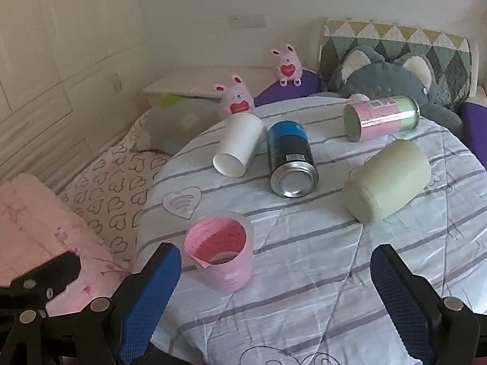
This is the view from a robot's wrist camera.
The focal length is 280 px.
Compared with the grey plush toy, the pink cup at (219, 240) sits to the left in the photo.
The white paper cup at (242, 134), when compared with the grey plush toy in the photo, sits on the left.
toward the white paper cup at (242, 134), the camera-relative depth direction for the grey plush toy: closer
